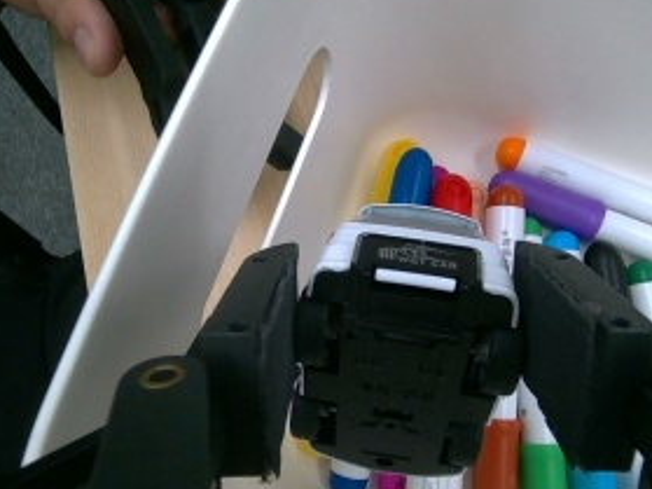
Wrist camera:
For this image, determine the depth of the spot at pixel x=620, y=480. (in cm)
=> 17.0
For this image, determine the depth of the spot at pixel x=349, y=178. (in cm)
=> 20.4
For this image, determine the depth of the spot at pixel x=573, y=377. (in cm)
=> 7.3
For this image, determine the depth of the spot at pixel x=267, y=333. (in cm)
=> 7.3
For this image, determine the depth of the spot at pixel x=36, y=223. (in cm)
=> 96.2
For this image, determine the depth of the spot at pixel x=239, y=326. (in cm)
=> 7.2
